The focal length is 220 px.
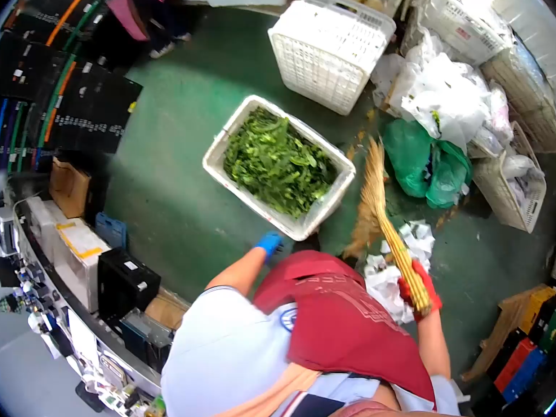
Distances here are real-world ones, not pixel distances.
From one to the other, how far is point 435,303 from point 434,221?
3.295 ft

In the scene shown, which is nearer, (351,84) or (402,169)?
(351,84)

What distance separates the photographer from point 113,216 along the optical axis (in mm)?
1482

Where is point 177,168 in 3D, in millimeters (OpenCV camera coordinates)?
(-668, -266, 1350)

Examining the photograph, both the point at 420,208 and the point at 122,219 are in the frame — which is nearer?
the point at 420,208

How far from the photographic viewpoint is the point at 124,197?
1458 mm

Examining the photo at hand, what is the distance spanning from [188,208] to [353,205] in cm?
104.9

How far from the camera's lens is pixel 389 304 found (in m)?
1.121

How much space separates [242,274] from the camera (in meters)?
0.441

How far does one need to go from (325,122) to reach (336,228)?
71.2cm

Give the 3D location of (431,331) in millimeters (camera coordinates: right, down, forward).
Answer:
(326, 261, 331)

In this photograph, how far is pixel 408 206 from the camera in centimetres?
119.8

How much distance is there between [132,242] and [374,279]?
1.804 meters

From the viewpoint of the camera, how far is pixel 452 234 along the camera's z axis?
3.621 feet

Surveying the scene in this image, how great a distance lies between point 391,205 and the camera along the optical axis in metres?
1.191

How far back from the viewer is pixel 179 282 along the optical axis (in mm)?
1554

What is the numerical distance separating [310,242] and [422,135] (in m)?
0.878

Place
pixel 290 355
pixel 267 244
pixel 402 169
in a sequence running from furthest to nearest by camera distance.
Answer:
pixel 402 169, pixel 267 244, pixel 290 355

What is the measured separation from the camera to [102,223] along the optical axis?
143.9cm

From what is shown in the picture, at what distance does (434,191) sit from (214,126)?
1.296 metres

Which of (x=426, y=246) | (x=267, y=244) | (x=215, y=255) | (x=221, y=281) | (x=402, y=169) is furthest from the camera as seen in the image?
(x=215, y=255)

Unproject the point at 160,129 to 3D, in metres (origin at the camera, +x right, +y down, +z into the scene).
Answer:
(-0.804, -0.540, 1.295)

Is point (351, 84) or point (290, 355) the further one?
point (351, 84)
